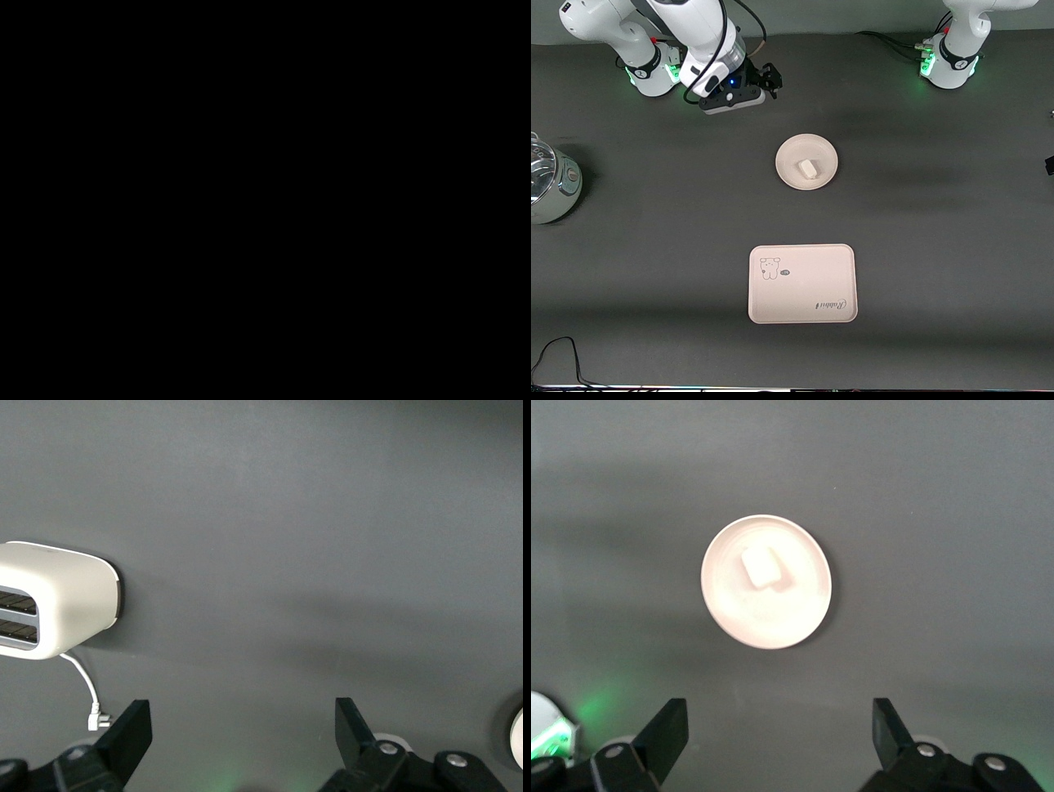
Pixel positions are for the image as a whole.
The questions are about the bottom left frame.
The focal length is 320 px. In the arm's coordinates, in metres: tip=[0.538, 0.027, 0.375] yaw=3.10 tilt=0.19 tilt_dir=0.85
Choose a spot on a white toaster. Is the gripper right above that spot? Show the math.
White toaster: pixel (57, 600)
Where the gripper would land: (285, 583)
Error right in the picture ≈ -0.290 m
Error up in the picture ≈ 0.005 m, ignoring height (the point only appears below the landing spot because of the viewpoint)
Picture right, in the arm's axes = (cos(yaw), sin(yaw)) = (cos(3.10), sin(3.10)) = (-0.999, 0.042)
Picture up, in the arm's axes = (-sin(yaw), cos(yaw)) = (-0.042, -0.999)
Move = error right × picture right + error up × picture up = -0.290 × (-0.999, 0.042) + 0.005 × (-0.042, -0.999) = (0.289, -0.017) m
Target = tip + move = (0.538, 0.027) + (0.289, -0.017) = (0.827, 0.010) m
Length of the move = √(0.289² + (-0.017)²) = 0.289 m
Lined up (within 0.02 m)? 0.289 ≥ 0.02, so no
